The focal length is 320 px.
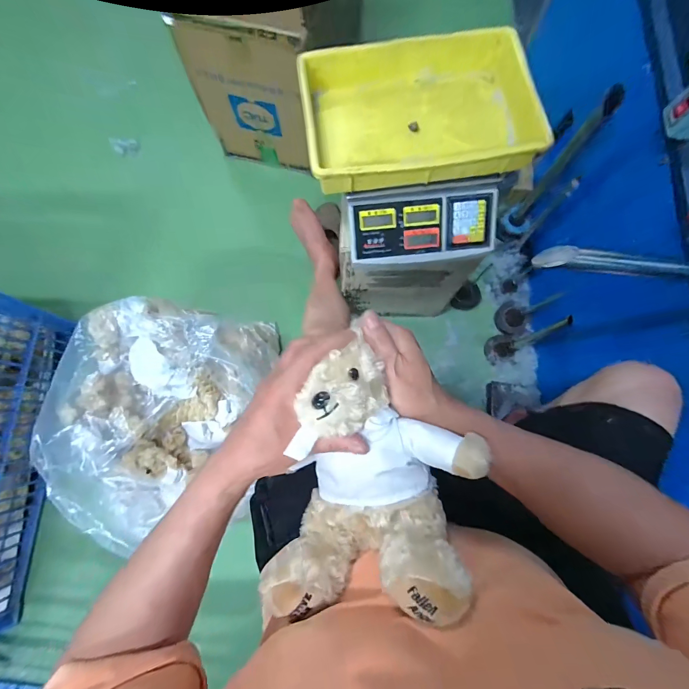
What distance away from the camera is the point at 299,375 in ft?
0.94

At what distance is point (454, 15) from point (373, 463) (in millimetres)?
1885

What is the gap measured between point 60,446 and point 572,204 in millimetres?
1297

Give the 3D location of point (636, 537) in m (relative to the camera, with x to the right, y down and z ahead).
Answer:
(0.255, 0.168, 0.280)

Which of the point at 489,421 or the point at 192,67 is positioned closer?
the point at 489,421

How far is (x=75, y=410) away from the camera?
64.7cm

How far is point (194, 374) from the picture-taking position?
2.472ft

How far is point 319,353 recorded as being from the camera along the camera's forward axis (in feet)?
0.96

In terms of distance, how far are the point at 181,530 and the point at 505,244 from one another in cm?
107.9

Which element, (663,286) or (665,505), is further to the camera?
(663,286)

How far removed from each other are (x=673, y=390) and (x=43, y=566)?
1459mm

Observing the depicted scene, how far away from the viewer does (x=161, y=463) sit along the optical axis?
0.74m

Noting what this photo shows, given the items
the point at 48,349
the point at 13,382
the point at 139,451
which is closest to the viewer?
the point at 139,451

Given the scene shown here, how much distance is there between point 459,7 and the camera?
132.0 cm

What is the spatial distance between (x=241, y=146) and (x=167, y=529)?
112.9 centimetres

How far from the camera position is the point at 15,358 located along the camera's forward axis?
2.703 ft

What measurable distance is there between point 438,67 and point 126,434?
3.069 feet

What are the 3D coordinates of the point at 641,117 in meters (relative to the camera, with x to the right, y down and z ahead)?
(0.574, -0.438, 0.619)

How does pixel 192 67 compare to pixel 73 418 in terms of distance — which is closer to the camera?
pixel 73 418

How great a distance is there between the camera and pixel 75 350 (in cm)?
67.7

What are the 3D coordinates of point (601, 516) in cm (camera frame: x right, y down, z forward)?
(23.3, 15.7, 29.2)

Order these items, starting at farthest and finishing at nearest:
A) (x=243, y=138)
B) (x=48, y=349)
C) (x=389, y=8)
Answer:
(x=389, y=8) → (x=243, y=138) → (x=48, y=349)

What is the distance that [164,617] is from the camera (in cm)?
26.8
